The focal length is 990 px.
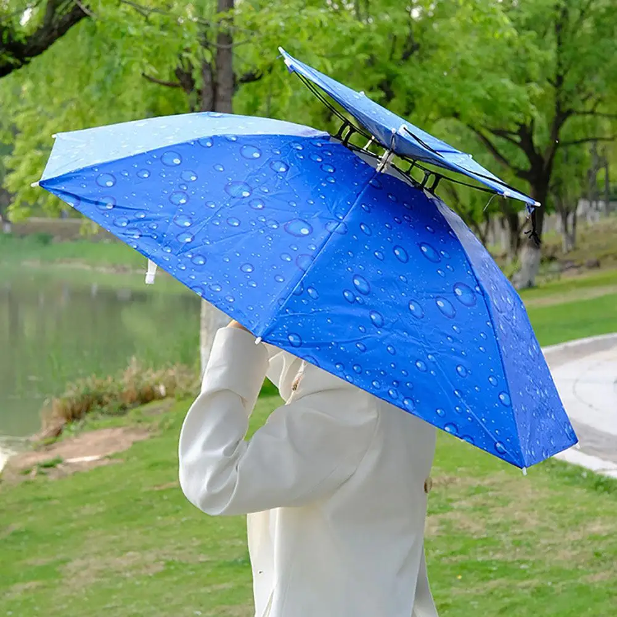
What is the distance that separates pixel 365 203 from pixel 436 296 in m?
0.25

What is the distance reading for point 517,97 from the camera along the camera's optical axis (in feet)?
60.2

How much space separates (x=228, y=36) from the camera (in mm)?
10719

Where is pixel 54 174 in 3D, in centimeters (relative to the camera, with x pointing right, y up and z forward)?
(-56, 30, 219)

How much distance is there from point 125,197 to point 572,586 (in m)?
3.73

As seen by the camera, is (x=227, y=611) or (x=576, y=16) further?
(x=576, y=16)

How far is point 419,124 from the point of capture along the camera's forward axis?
17.9 meters

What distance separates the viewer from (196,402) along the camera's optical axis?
2.06 meters

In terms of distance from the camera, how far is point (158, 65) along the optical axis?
10.6m

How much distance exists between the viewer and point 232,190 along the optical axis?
2164 mm

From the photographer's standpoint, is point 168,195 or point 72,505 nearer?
point 168,195

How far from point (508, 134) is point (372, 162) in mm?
23379

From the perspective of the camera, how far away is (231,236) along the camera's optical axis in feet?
6.72

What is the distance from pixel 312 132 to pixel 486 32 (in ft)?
34.5

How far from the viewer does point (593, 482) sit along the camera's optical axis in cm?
679

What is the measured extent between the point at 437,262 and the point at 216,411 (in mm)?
579

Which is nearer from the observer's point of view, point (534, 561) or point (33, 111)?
point (534, 561)

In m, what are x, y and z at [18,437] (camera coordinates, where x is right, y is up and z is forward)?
(-3.49, -1.56, 11.96)

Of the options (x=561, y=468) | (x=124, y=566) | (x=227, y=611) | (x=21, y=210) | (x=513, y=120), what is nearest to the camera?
(x=227, y=611)

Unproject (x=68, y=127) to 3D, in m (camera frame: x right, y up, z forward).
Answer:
(-3.66, 2.77, 15.16)

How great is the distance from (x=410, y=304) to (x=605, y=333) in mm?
14578

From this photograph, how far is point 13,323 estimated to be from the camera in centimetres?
2102

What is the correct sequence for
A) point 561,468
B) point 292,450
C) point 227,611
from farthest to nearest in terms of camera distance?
point 561,468 > point 227,611 > point 292,450
